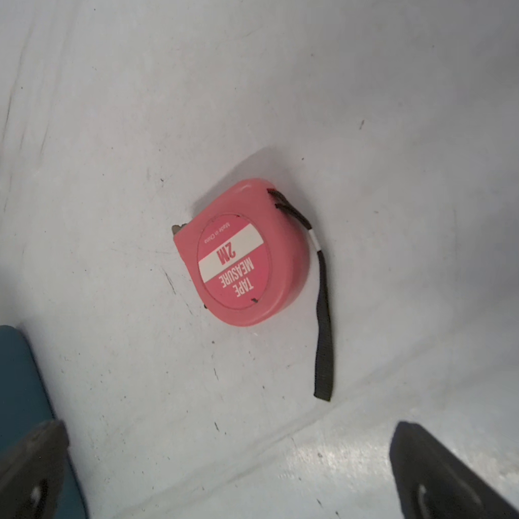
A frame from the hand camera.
The gap from the gripper tips to the round red tape measure at <245, 253> is around 7.5 cm.
